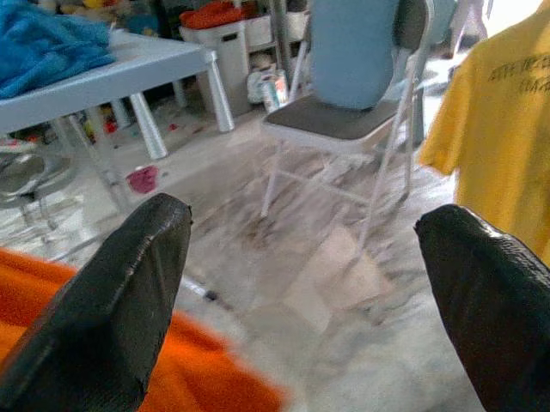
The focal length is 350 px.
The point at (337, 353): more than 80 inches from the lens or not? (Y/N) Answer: N.
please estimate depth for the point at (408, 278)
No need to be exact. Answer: Approximately 41 inches.
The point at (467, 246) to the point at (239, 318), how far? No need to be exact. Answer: Approximately 39 inches.
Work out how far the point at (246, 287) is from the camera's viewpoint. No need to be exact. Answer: Approximately 43 inches.
